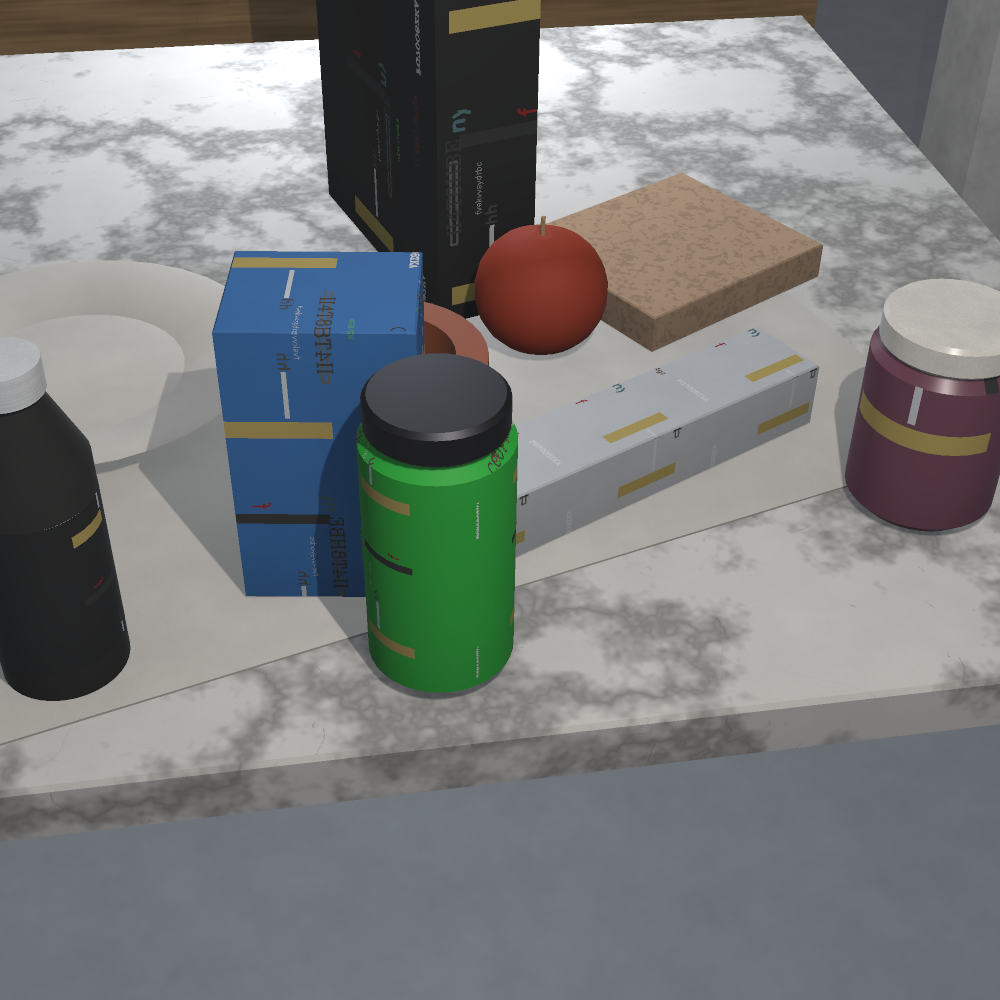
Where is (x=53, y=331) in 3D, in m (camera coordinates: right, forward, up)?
(-0.241, 0.801, 0.091)

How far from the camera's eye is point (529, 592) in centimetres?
64.8

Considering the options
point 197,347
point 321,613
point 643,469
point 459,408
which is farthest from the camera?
point 197,347

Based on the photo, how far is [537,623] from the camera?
632 millimetres

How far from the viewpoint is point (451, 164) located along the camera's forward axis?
0.761 metres

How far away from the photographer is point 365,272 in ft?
1.946

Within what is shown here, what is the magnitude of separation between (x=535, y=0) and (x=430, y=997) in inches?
40.89

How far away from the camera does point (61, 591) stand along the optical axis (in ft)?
1.837

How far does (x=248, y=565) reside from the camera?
63.0 cm

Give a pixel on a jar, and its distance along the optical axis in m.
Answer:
(438, 520), 0.535 m

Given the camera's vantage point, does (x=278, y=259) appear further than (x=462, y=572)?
Yes

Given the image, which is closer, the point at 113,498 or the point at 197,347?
the point at 113,498

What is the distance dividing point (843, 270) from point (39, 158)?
524 mm

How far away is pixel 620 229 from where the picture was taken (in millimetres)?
861

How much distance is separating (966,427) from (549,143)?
0.453 m

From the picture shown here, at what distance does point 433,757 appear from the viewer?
0.582 metres

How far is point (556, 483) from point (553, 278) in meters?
0.143

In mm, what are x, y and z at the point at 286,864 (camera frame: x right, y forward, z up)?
(-228, 1581, -389)
